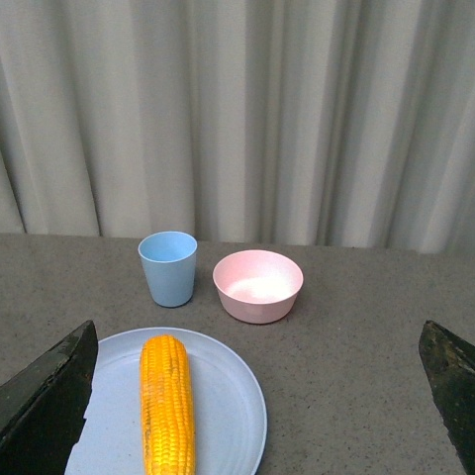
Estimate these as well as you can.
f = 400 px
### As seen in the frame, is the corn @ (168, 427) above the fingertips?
no

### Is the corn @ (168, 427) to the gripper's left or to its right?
left

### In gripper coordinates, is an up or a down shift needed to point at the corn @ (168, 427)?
down

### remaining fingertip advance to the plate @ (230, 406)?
about 7.1 in

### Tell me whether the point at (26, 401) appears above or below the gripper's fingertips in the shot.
below

